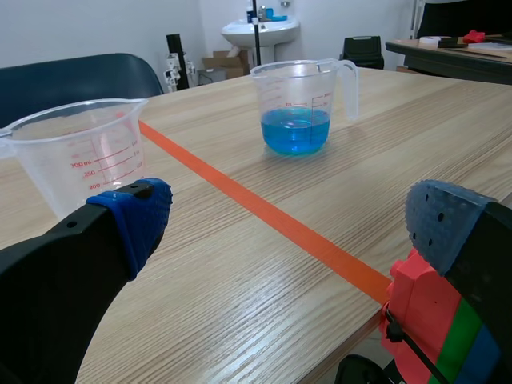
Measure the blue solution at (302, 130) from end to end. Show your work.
Actual size ≈ 7.2 cm
Edge pixels: (262, 130), (328, 130)
Size in pixels = 328 − 262 = 66 px
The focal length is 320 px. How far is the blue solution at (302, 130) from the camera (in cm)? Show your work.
Depth = focal length × actual size ÷ size in pixels = 320 × 7.2 ÷ 66 = 34.9 cm
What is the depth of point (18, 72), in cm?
64.7
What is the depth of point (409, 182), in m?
0.284
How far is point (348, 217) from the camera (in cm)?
24.7
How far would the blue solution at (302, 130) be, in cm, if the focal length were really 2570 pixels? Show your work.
Depth = focal length × actual size ÷ size in pixels = 2570 × 7.2 ÷ 66 = 280.4 cm
